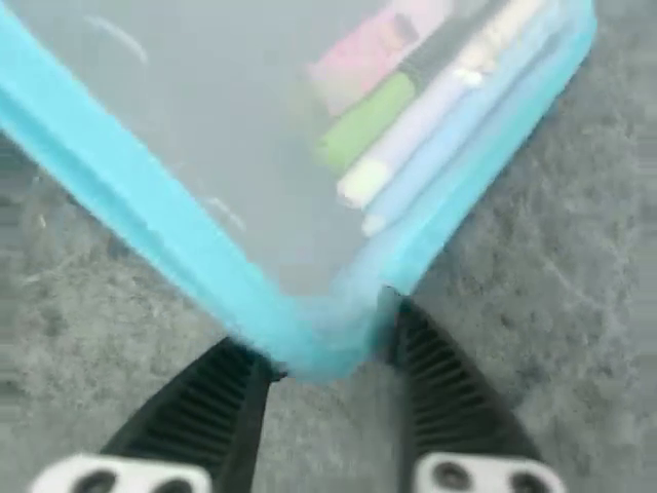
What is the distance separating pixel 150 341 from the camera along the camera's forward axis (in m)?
0.17

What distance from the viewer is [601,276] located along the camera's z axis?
7.83 inches

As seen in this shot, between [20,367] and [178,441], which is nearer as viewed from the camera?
[178,441]

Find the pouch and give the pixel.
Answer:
(258, 154)

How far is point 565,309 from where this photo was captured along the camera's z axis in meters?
0.20

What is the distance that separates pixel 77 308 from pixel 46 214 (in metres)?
0.04

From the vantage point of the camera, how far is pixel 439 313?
0.19 meters

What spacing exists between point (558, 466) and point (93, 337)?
0.19m

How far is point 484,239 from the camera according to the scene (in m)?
0.19

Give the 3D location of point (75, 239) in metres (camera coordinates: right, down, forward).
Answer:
(-0.093, -0.003, 0.165)

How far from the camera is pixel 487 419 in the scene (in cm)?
8.9

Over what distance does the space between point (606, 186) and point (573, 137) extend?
26 millimetres

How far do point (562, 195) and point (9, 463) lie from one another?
9.22 inches

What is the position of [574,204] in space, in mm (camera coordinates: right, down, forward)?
(101, -18, 199)

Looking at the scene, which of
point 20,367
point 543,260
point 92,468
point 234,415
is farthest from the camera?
point 543,260

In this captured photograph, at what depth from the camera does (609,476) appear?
0.640ft

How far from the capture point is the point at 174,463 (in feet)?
0.25

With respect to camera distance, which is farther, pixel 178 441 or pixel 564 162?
pixel 564 162
